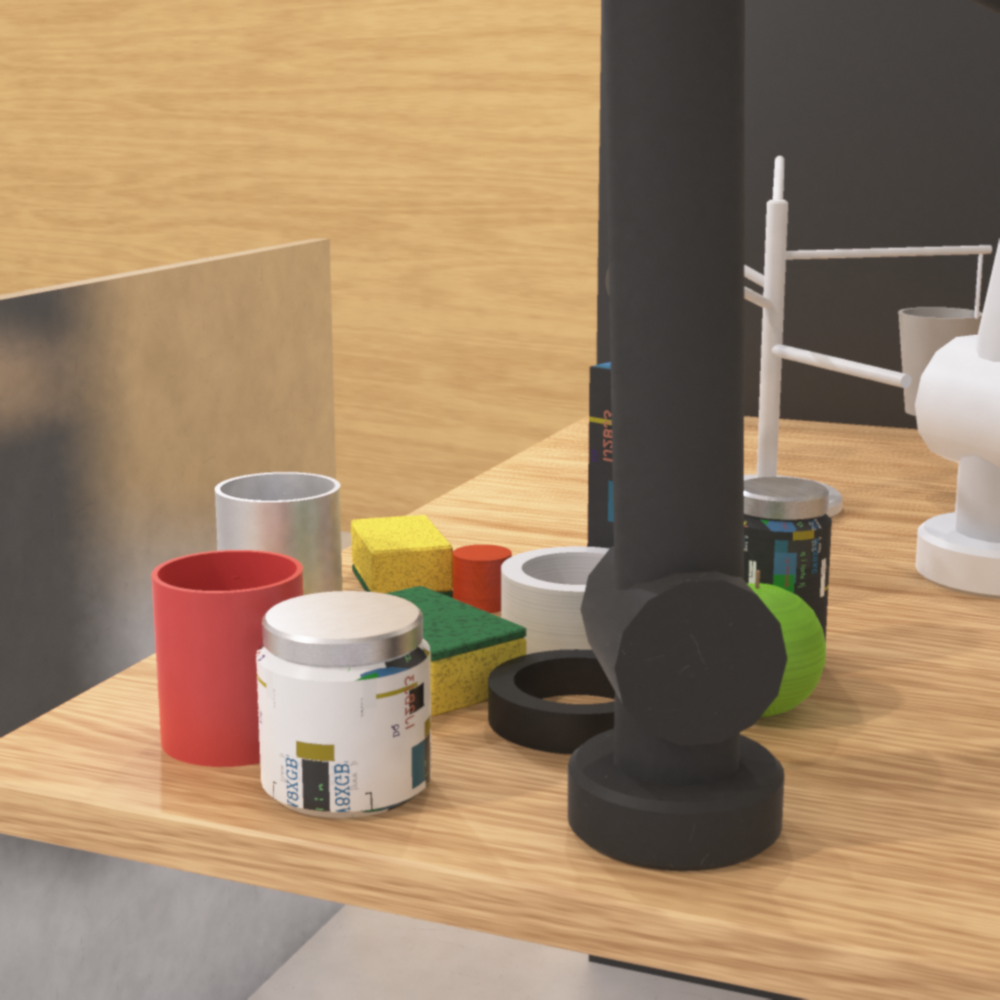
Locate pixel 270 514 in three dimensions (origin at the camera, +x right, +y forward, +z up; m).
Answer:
(-0.148, 1.070, -0.009)

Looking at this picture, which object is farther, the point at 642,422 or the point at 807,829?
the point at 807,829

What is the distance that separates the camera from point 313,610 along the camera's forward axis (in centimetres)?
84.8

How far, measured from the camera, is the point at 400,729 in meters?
0.824

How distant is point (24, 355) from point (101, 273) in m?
2.882

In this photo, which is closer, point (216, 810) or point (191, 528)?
point (216, 810)

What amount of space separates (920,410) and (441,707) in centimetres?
46.7

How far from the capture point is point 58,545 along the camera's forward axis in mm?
1546

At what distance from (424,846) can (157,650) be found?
200mm

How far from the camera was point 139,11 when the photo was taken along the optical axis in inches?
157.54

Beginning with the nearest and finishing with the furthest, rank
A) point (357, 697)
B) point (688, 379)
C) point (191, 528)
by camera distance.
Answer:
point (688, 379) → point (357, 697) → point (191, 528)

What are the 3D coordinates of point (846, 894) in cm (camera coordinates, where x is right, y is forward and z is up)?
(15.7, 75.1, -17.9)

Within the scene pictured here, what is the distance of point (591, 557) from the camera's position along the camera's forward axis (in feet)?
3.678

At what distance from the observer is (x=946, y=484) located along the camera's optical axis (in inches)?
59.36

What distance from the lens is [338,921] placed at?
84.53 inches

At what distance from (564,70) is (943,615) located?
2.471 meters

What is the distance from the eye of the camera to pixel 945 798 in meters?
0.851
